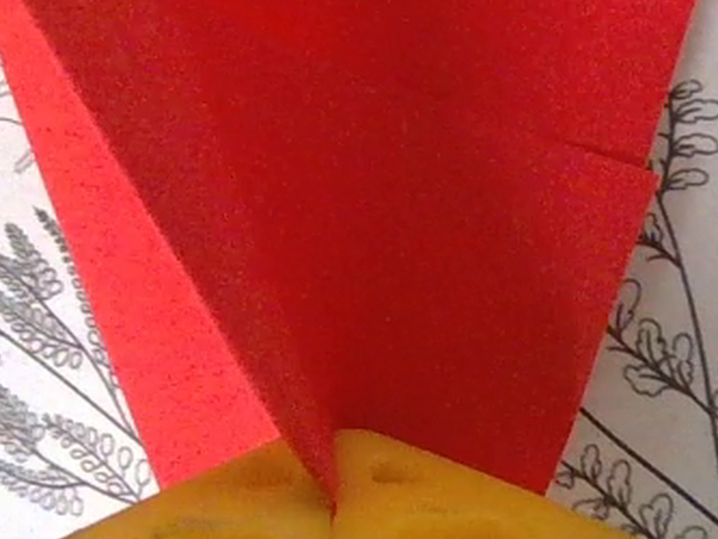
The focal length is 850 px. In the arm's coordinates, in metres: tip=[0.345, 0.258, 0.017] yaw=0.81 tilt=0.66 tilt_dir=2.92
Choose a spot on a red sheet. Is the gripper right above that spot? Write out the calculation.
Red sheet: at (359, 24)
Going straight down, the gripper lands at: (342, 465)
Gap right in the picture ≈ 0.005 m
Gap up in the picture ≈ 0.050 m
Picture right, in the arm's axes = (cos(yaw), sin(yaw)) = (cos(0.81), sin(0.81)) = (0.689, 0.724)
Picture up, in the arm's axes = (-sin(yaw), cos(yaw)) = (-0.724, 0.689)
Move = gap right × picture right + gap up × picture up = 0.005 × (0.689, 0.724) + 0.050 × (-0.724, 0.689) = (-0.033, 0.038) m
Goal = tip + move = (0.345, 0.258) + (-0.033, 0.038) = (0.312, 0.296) m
Distance to move = √((-0.033)² + 0.038²) = 0.050 m
Lined up (within 0.02 m)? 0.050 ≥ 0.02, so no
